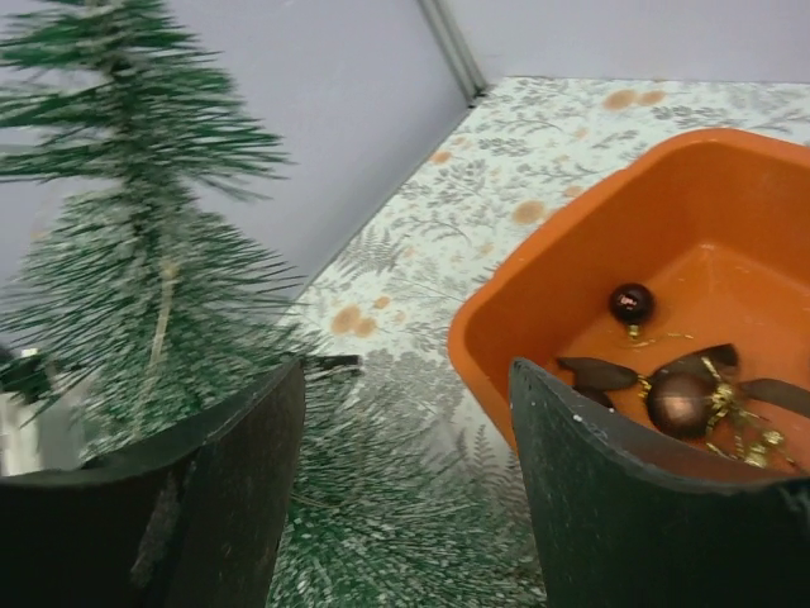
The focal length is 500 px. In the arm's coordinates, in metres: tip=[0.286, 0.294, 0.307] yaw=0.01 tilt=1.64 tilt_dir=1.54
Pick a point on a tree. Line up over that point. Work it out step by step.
Tree: at (139, 253)
Going straight down, the gripper lands at: (621, 601)
Offset right in the image ≈ -0.054 m
Offset up in the image ≈ 0.023 m
Image right, in the arm's axes = (cos(yaw), sin(yaw)) = (cos(0.01), sin(0.01)) = (1.000, 0.010)
Image up, in the arm's axes = (-sin(yaw), cos(yaw)) = (-0.010, 1.000)
Move = offset right * image right + offset up * image up = -0.054 * (1.000, 0.010) + 0.023 * (-0.010, 1.000) = (-0.054, 0.022) m
Target = tip + move = (0.286, 0.294) + (-0.054, 0.022) = (0.232, 0.316) m
Distance to move = sqrt((-0.054)^2 + 0.022^2) = 0.058 m
Lined up before the move (within 0.02 m)? 0.058 >= 0.02, so no
